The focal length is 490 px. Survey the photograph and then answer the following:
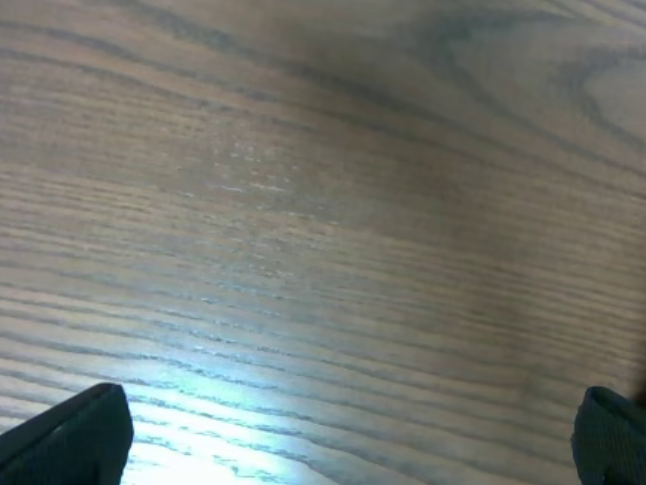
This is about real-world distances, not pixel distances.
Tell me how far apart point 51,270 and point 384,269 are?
174 mm

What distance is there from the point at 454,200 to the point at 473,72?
7.4 centimetres

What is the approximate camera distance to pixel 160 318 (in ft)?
0.852

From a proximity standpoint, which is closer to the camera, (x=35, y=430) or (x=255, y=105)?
(x=35, y=430)

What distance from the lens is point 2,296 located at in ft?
0.837

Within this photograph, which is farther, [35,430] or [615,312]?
[615,312]

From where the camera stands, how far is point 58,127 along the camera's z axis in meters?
0.258

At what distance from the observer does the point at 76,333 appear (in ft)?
0.844

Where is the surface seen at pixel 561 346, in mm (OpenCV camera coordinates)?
(138, 60, 273)

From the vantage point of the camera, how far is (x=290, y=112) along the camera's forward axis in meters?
0.265

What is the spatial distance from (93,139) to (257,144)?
0.085m

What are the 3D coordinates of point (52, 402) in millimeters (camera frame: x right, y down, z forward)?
(-139, 82, 257)

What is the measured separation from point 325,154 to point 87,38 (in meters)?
0.139

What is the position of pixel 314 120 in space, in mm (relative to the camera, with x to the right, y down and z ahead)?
(-5, -67, 265)

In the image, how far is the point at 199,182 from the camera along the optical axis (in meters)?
0.261

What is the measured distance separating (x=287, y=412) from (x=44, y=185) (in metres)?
0.174

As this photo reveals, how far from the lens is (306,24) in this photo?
26.6 cm

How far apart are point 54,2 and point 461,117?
8.90 inches

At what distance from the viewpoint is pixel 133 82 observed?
26.0cm

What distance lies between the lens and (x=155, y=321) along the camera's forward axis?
260mm
